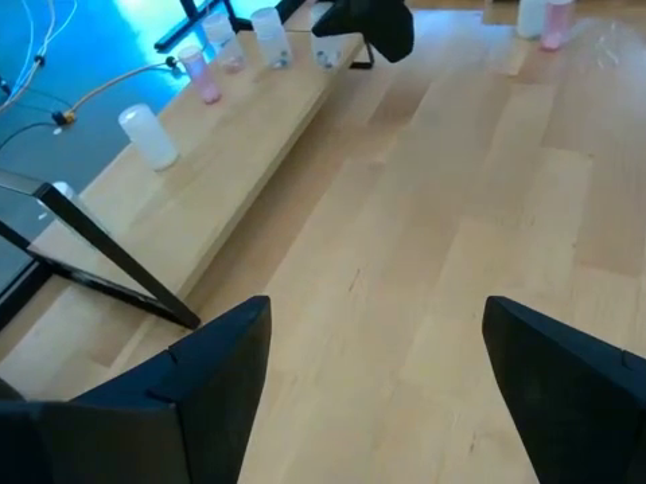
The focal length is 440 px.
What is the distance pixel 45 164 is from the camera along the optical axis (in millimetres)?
2231

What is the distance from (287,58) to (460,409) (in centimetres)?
44.0

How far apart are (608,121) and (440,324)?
0.281m

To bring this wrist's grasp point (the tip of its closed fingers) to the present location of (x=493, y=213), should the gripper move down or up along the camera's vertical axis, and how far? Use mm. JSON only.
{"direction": "up", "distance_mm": 46}

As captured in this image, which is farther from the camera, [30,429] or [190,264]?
[190,264]

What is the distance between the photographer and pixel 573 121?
43.2 centimetres

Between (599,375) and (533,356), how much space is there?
0.057 ft

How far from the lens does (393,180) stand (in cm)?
43.9

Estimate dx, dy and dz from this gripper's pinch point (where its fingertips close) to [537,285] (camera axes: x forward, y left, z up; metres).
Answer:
(0.225, -0.154, -0.014)

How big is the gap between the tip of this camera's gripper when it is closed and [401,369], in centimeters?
22.8

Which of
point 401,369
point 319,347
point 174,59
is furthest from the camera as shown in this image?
point 174,59

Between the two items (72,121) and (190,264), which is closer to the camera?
(190,264)

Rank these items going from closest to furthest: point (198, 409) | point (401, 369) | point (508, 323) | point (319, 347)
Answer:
point (198, 409)
point (508, 323)
point (401, 369)
point (319, 347)

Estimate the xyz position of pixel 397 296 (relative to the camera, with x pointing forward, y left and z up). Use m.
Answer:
(0.357, -0.062, -0.045)

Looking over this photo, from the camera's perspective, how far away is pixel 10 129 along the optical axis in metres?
2.566

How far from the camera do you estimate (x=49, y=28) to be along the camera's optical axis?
3.398 metres

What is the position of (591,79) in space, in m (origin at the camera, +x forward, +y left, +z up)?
(0.465, -0.294, 0.178)

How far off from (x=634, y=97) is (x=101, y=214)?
55.6 centimetres

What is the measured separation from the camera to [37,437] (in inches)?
1.47

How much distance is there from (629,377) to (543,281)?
300 millimetres

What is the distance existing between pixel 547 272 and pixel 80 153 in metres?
2.387

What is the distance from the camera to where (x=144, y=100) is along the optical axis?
7.929 ft

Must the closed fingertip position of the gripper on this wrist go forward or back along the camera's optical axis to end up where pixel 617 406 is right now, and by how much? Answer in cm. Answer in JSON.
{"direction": "back", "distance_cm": 4.9}

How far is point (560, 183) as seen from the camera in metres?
0.389

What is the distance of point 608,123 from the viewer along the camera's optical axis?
0.420 metres

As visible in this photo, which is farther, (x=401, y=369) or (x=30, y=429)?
(x=401, y=369)

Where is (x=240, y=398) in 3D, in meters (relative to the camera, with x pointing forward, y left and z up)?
(0.086, 0.016, -0.031)
